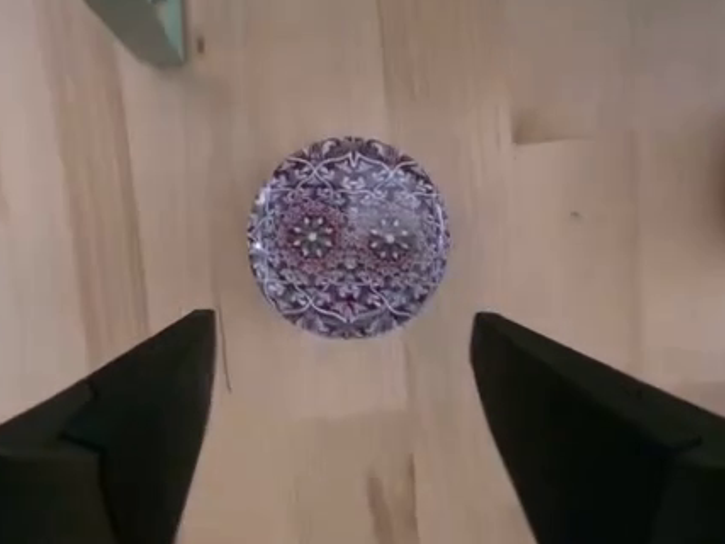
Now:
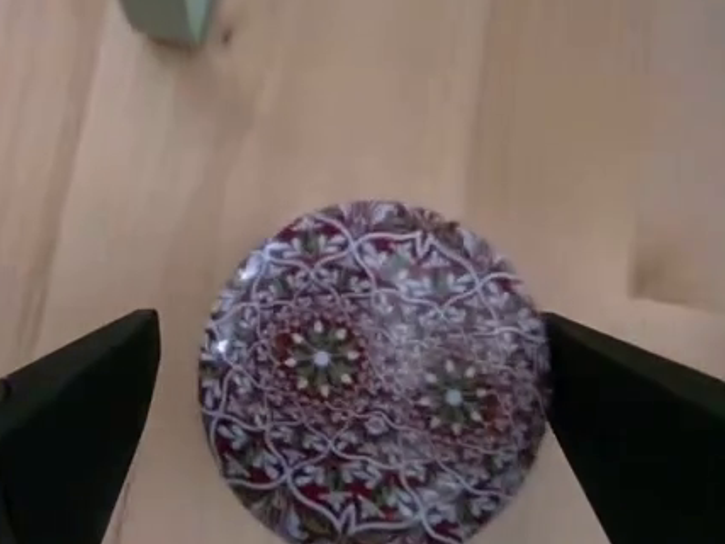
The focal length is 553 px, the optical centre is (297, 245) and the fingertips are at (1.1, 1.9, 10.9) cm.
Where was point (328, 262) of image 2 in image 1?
[303, 184]
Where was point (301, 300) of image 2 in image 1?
[293, 208]
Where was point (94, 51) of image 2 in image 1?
[118, 85]
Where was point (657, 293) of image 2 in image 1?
[534, 138]
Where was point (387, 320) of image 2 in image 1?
[343, 207]
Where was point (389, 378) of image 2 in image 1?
[351, 237]
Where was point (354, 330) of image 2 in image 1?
[326, 217]
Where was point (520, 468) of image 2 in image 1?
[437, 267]
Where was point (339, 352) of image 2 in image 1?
[321, 230]
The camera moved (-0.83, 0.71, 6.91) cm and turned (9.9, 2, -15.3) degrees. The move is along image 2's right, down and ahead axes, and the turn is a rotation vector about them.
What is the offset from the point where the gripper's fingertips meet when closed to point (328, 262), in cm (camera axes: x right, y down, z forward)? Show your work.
In image 1: (303, 184)
Lens distortion: small
Without the rotation = (303, 184) rotated by (-9.9, -2, 15.3) degrees = (287, 280)
Parallax in x = 287 - 328 = -41 px
Pixels from centre = 287 - 297 = -10 px
Depth = (focal length * move right - pixels from centre * move ahead) / parallax = (553 * (-0.83) - (-10) * 6.91) / (-41) = (-458.99 - (-69.1)) / (-41) = -389.89 / (-41) = 9.5 cm
Right of the camera = (x - centre x) * depth / focal length = (328 - 297) * 9.5 / 553 = 0.5 cm
Down from the camera = (y - centre y) * depth / focal length = (262 - 245) * 9.5 / 553 = 0.3 cm
Offset = (right, down, depth) - fingertips = (0.5, 0.3, 9.5) - (1.1, 1.9, 10.9) = (-0.6, -1.6, -1.4) cm
Between the fingers? no
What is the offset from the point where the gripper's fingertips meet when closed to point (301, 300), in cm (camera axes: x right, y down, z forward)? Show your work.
In image 1: (293, 208)
Lens distortion: small
Without the rotation = (293, 208) rotated by (-9.9, -2, 15.3) degrees = (271, 300)
Parallax in x = 271 - 301 = -30 px
Pixels from centre = 271 - 297 = -26 px
Depth = (focal length * move right - pixels from centre * move ahead) / parallax = (553 * (-0.83) - (-26) * 6.91) / (-30) = (-458.99 - (-179.66)) / (-30) = -279.33 / (-30) = 9.3 cm
Right of the camera = (x - centre x) * depth / focal length = (301 - 297) * 9.3 / 553 = 0.1 cm
Down from the camera = (y - centre y) * depth / focal length = (300 - 245) * 9.3 / 553 = 0.9 cm
Offset = (right, down, depth) - fingertips = (0.1, 0.9, 9.3) - (1.1, 1.9, 10.9) = (-1.0, -1.0, -1.6) cm
Between the fingers? maybe
